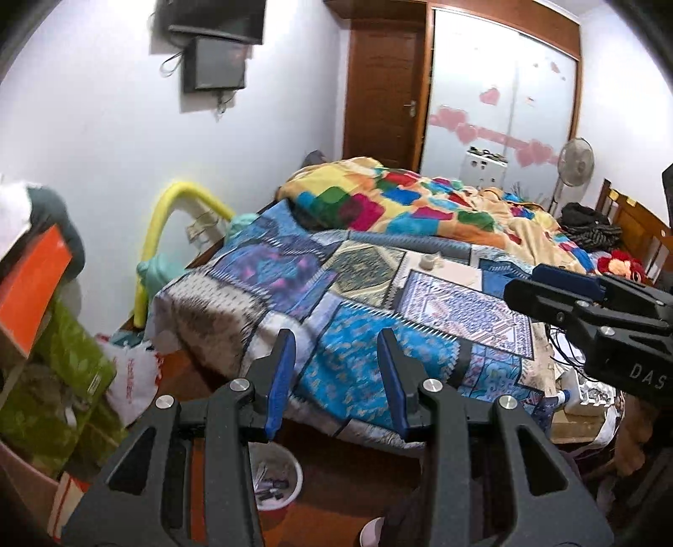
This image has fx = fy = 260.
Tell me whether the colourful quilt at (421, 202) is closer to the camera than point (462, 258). no
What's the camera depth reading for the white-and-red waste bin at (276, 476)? That's 544 mm.
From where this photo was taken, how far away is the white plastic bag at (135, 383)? About 615 mm.
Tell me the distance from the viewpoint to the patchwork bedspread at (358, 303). About 523 mm from the camera.
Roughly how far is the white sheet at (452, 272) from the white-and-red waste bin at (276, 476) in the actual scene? It comes to 748 mm.
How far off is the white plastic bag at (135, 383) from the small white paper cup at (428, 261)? The distance is about 1003 mm.
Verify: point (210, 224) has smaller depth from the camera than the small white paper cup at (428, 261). no
